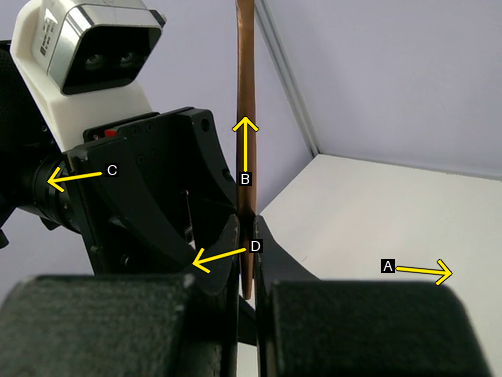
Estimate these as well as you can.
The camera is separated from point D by 4 inches.
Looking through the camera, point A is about 20 inches away.
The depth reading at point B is 5 inches.
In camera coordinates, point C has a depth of 7 inches.
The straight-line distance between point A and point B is 21 inches.
